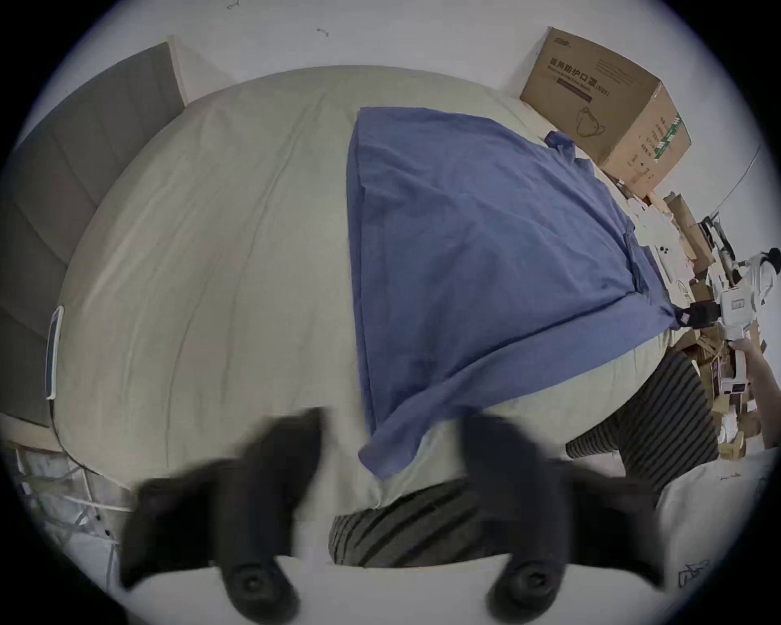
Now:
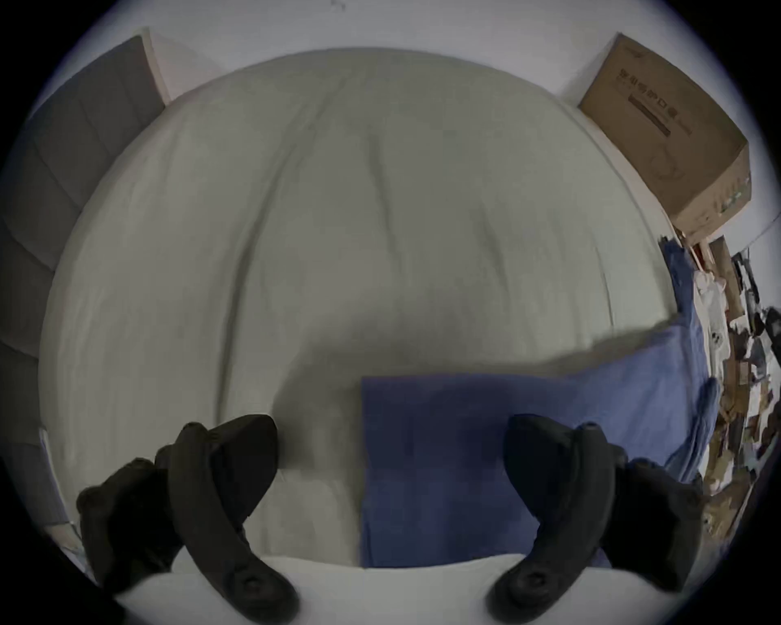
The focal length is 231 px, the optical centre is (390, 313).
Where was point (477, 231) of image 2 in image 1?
[387, 134]
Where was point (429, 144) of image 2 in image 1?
[373, 115]
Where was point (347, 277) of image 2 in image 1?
[340, 142]
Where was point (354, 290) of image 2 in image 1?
[342, 143]
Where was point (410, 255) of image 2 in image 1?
[361, 138]
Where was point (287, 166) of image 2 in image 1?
[314, 122]
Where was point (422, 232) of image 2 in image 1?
[366, 134]
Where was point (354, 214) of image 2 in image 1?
[342, 131]
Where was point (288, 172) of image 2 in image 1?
[315, 123]
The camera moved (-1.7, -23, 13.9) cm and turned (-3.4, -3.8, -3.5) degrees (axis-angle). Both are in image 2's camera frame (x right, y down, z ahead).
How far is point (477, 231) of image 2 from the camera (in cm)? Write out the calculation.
Match in image 1: (387, 134)
Lens distortion: too large to triangulate
Depth ~ 11.3 cm
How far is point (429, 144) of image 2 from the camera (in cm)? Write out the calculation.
Match in image 1: (373, 115)
Lens distortion: too large to triangulate
Depth ~ 13.8 cm
